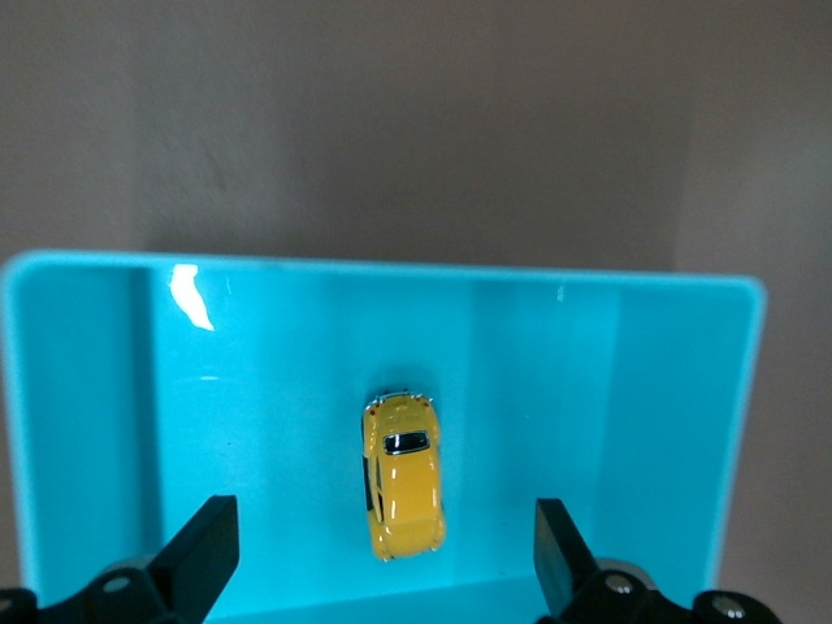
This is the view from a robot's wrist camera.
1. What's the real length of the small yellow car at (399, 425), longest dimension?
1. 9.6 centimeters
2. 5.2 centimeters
1. 9.6 centimeters
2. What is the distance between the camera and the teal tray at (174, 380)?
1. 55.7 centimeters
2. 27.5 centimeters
2. 27.5 centimeters
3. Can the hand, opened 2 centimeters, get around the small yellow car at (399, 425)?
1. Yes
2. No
2. No
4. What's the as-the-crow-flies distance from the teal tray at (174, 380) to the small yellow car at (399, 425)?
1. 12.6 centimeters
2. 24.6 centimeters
1. 12.6 centimeters
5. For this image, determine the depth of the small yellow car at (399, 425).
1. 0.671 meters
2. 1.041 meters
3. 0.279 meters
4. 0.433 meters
3. 0.279 meters
